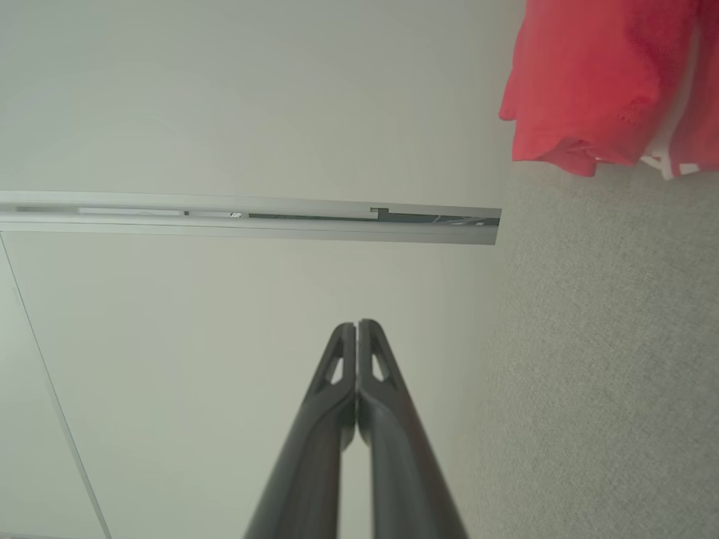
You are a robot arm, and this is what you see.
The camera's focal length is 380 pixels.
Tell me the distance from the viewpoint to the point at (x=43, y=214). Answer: 614 mm
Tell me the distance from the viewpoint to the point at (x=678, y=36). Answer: 142 mm
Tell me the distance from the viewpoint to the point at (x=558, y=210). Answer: 290 mm
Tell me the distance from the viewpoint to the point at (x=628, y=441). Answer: 196 mm
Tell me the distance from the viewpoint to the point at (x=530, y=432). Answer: 316 mm
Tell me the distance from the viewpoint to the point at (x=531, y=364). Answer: 318 mm
